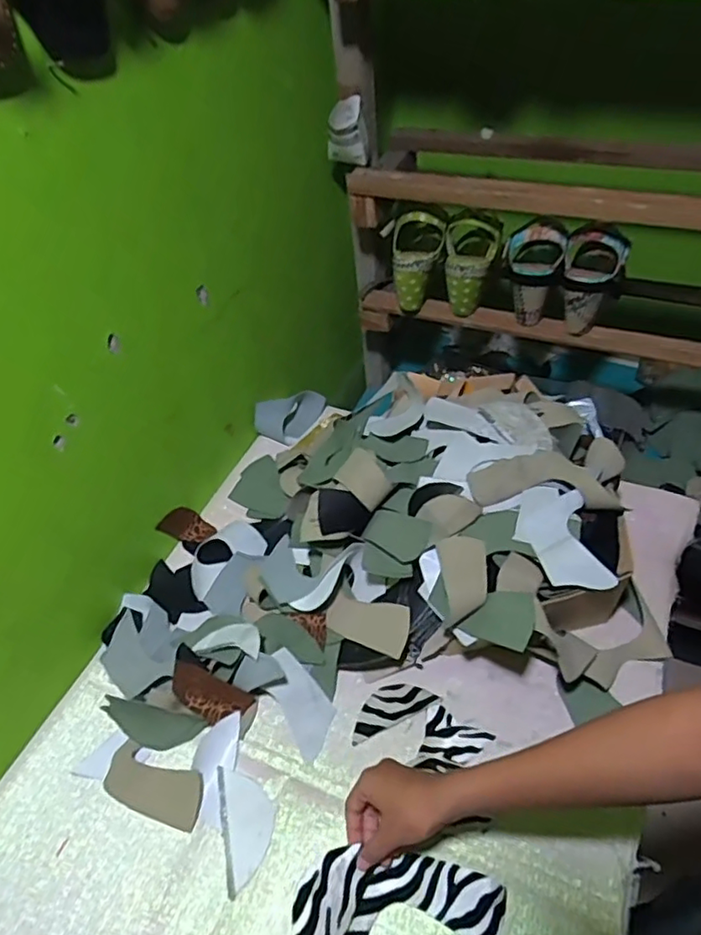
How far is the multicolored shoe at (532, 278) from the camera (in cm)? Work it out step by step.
Opposite edges: (553, 219), (518, 323)
Real span parallel to the image plane: about 15.9 cm
Span in pixels = sqrt((553 - 518)^2 + (323 - 219)^2) = 110 px
Focal length: about 600 px
Depth = focal length * real span / span in pixels = 600 * 15.9 / 110 = 86.7 cm
